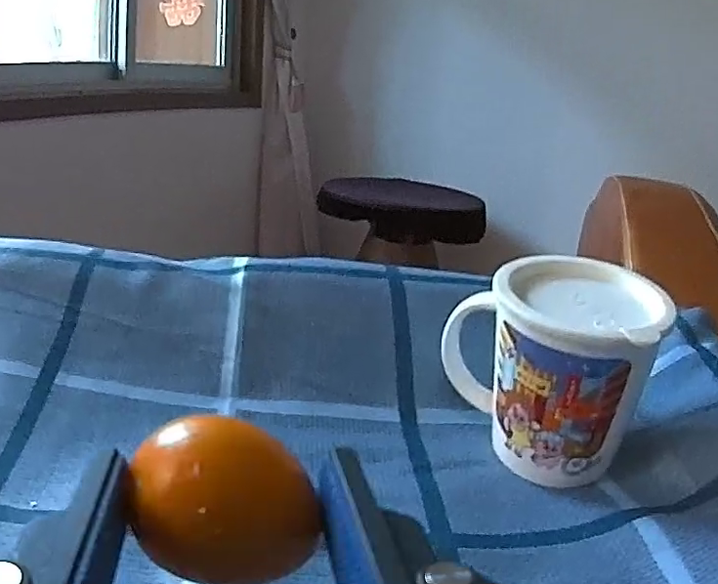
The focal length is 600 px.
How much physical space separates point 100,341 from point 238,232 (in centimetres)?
213.2

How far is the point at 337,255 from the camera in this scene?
2.509m

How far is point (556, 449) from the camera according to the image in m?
0.282

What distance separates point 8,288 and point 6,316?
0.94 inches

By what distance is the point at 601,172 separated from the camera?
86.71 inches

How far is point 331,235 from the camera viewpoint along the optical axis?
2.490 m

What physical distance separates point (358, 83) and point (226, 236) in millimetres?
886

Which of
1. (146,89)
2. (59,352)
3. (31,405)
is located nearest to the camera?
(31,405)

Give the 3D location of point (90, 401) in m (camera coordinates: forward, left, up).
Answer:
(0.299, 0.145, -0.061)

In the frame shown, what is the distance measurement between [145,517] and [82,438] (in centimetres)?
20.5

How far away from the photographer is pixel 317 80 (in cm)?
255.5

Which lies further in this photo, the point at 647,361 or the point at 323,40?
the point at 323,40

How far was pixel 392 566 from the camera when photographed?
0.082 metres

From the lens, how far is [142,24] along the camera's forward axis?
5.975 ft

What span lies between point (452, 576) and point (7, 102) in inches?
61.96

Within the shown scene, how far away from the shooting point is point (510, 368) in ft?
0.947

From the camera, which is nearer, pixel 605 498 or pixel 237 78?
pixel 605 498

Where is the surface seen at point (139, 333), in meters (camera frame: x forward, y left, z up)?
(0.344, 0.132, -0.025)

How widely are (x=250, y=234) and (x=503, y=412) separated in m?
2.297

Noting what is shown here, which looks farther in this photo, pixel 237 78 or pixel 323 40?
pixel 323 40

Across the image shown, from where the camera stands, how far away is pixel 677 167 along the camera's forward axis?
81.62 inches

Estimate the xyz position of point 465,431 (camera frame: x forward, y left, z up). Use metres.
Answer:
(0.336, -0.063, -0.078)

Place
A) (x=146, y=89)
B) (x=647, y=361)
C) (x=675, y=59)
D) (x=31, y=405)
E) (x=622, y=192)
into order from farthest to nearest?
(x=675, y=59) > (x=146, y=89) > (x=622, y=192) > (x=31, y=405) > (x=647, y=361)
